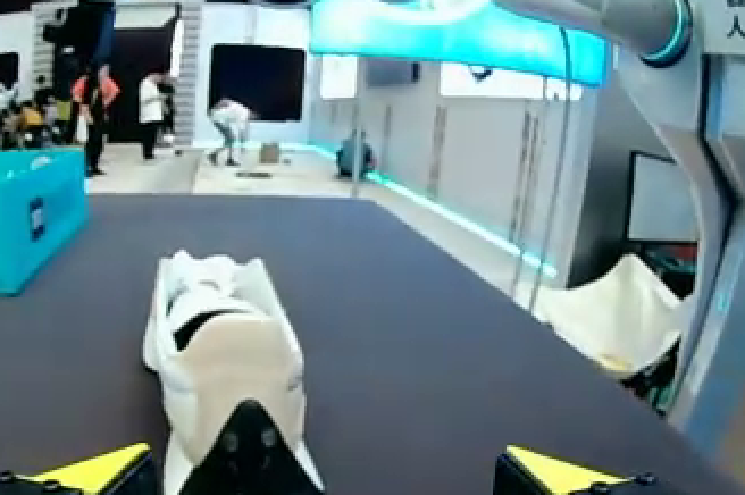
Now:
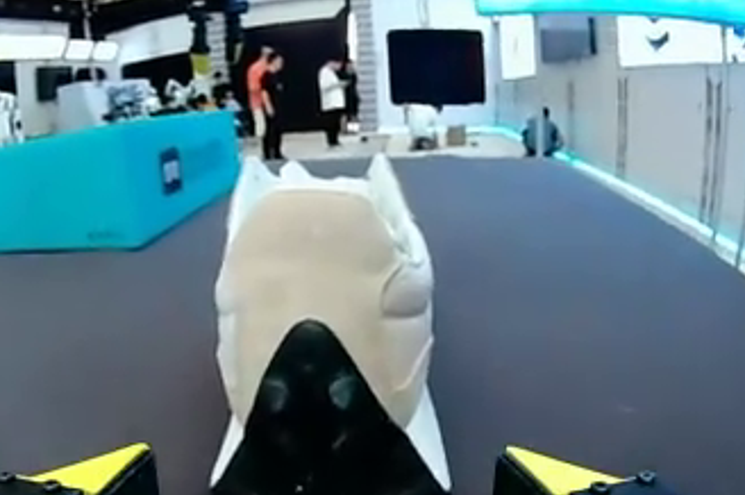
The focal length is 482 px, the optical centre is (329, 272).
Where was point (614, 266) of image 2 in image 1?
[420, 314]
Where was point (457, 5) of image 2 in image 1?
[286, 24]
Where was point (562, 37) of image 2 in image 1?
[385, 63]
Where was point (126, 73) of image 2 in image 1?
out of view
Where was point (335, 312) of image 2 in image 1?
[262, 393]
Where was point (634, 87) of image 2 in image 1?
[453, 116]
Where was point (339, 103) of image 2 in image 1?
[157, 115]
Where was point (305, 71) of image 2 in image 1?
[127, 81]
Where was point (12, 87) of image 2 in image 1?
out of view
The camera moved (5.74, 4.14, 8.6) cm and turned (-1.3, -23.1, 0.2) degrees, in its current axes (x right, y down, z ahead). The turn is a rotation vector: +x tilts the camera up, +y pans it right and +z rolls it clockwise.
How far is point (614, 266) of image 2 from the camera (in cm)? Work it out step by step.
In image 1: (420, 314)
Lens distortion: too large to triangulate
Depth by eye ≈ 38.3 cm
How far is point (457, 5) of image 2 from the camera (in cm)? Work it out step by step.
In image 1: (286, 24)
Lens distortion: too large to triangulate
Depth by eye ≈ 624.6 cm
